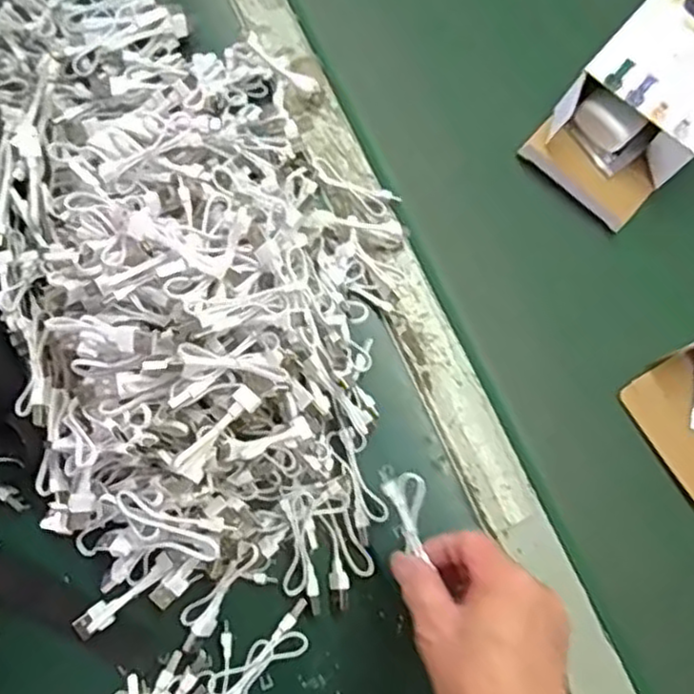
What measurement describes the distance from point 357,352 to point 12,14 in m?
0.344

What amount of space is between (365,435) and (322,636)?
12.7 centimetres

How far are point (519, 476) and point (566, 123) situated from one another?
0.264m

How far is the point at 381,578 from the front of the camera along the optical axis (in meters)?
0.437

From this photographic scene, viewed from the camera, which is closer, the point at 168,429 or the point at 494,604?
the point at 494,604

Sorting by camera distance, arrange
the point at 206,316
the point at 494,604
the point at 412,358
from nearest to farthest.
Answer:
1. the point at 494,604
2. the point at 206,316
3. the point at 412,358

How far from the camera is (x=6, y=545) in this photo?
16.44 inches

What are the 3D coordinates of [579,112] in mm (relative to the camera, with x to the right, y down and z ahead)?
(169, -170, 534)

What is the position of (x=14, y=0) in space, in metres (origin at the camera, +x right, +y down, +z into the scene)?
(-0.240, -0.249, 0.505)

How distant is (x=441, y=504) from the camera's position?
1.523 ft

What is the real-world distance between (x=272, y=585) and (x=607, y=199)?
0.367m

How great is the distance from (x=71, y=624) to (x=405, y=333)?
283mm

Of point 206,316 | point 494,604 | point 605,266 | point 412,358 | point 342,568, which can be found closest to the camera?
point 494,604

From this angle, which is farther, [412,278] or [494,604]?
[412,278]

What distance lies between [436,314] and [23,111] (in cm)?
31.4

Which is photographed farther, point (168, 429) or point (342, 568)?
point (342, 568)

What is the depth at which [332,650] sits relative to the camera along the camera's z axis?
1.398ft

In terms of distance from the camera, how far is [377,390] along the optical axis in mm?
471

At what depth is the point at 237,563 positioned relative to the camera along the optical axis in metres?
0.421

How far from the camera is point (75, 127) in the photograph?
0.475 metres

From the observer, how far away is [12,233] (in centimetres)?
46.0

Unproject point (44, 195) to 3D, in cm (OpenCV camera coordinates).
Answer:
(-19.9, -9.9, 45.6)

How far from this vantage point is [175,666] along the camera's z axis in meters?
0.403
